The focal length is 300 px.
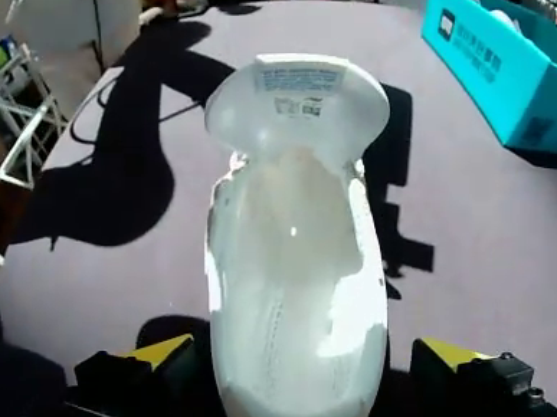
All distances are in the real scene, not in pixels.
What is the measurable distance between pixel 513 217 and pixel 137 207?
39.1cm

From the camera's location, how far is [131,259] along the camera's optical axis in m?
0.252

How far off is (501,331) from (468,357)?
179mm

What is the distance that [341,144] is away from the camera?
5.72 inches

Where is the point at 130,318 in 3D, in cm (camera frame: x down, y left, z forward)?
(8.8, 12.5, 22.0)

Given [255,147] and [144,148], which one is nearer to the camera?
[255,147]

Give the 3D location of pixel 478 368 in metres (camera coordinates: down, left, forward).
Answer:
(0.044, -0.055, 0.061)

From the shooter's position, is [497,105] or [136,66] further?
[136,66]

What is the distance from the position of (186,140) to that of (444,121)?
321 mm

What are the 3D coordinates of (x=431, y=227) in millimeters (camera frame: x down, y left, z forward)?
(16, -138, 251)

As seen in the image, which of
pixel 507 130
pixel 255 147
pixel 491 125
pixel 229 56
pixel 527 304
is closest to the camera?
pixel 255 147

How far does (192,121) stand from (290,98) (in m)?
0.272

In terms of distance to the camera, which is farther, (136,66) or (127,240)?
(136,66)

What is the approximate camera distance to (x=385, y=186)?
28.2cm

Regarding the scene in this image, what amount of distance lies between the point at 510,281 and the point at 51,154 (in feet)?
1.971

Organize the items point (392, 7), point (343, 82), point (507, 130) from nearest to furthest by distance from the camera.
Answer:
point (343, 82)
point (507, 130)
point (392, 7)

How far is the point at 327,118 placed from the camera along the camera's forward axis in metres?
0.133

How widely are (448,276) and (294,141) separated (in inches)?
6.97

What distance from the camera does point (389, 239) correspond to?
24.7cm

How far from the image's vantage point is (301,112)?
0.131 m

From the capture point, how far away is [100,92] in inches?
17.78

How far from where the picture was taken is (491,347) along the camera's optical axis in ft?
0.593

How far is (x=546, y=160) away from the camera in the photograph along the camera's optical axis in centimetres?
29.7
